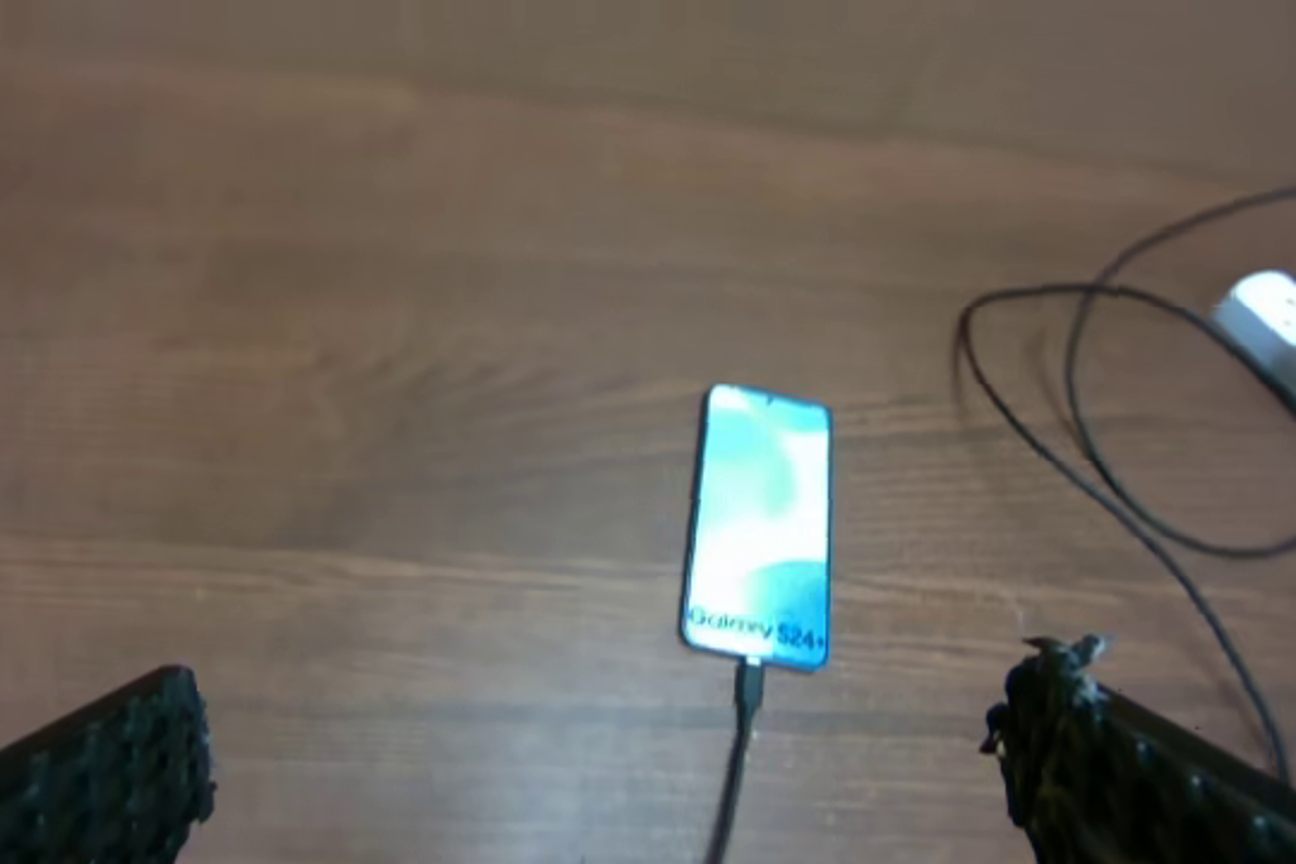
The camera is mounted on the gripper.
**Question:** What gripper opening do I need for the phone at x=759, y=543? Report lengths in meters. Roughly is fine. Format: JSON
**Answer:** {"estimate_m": 0.07}

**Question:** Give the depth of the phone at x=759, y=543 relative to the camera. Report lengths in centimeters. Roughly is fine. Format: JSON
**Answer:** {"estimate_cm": 42}

